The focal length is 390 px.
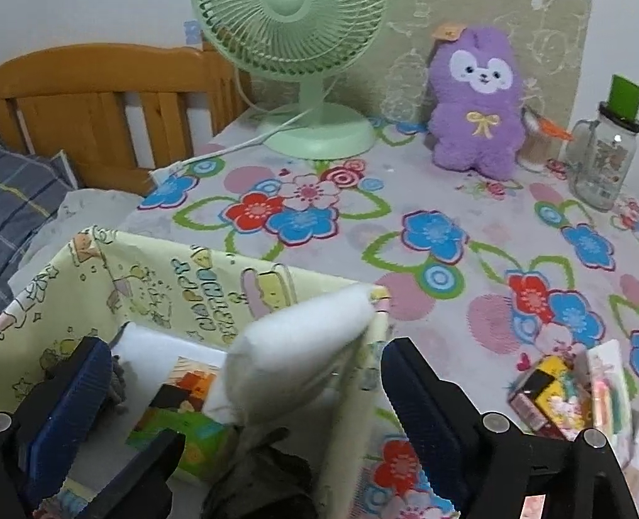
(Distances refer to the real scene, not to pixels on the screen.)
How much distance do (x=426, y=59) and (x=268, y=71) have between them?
0.914ft

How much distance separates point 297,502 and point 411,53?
1.978 feet

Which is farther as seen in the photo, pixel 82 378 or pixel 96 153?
pixel 96 153

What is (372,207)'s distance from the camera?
421 millimetres

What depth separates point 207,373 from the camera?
0.735 ft

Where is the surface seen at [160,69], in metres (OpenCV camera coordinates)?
(-0.280, -0.351, 0.606)

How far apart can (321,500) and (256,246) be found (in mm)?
268

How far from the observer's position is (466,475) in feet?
0.228

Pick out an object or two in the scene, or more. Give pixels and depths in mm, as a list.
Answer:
- white pack [299, 336]: 158 mm

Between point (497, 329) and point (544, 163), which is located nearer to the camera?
point (497, 329)

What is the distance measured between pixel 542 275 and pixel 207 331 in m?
0.327

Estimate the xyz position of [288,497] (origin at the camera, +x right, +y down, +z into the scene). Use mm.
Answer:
(-6, 79, 111)

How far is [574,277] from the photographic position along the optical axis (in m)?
0.354

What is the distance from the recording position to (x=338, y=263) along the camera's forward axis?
35.3cm

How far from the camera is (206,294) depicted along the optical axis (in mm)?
224

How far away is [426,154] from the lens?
0.527 m

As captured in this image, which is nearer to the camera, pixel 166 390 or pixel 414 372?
pixel 414 372

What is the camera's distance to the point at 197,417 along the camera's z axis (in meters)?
0.198
